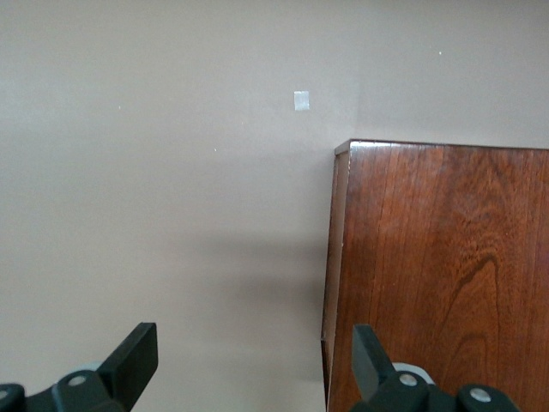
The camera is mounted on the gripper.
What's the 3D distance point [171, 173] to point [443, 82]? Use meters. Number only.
0.473

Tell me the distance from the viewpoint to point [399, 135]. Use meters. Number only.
0.542

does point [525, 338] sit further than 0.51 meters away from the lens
no

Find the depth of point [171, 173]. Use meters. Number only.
0.577

